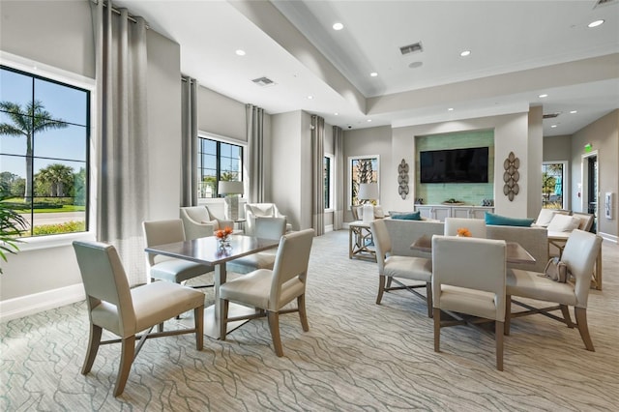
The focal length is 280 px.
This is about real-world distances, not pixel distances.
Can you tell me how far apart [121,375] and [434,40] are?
5.86 metres

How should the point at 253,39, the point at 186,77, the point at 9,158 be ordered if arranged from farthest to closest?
1. the point at 186,77
2. the point at 253,39
3. the point at 9,158

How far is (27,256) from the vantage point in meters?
2.78

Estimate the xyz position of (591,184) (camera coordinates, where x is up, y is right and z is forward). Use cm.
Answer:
(64, 827, 818)

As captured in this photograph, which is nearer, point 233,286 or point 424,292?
point 233,286

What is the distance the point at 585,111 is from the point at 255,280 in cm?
894

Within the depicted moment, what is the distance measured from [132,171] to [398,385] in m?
3.63

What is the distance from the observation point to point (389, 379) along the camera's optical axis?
1.85 metres

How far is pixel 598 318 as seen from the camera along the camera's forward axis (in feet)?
8.98

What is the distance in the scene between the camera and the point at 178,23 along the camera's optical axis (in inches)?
140

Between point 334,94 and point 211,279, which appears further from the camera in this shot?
point 334,94

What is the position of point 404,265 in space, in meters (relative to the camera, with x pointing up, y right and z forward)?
(-0.60, 0.96, 2.82)

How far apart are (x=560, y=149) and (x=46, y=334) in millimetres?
13047

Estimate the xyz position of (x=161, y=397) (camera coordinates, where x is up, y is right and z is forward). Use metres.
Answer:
(-1.14, -0.88, 1.66)

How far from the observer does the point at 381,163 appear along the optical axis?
8906 mm

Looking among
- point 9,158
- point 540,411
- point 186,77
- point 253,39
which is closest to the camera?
point 540,411

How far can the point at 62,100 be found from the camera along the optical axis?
10.4ft

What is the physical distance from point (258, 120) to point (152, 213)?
4.01m

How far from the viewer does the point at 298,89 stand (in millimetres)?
5648

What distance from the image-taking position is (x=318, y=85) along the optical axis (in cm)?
538

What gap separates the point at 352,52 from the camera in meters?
5.17

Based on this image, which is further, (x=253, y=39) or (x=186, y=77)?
(x=186, y=77)

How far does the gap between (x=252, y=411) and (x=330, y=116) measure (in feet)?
23.7
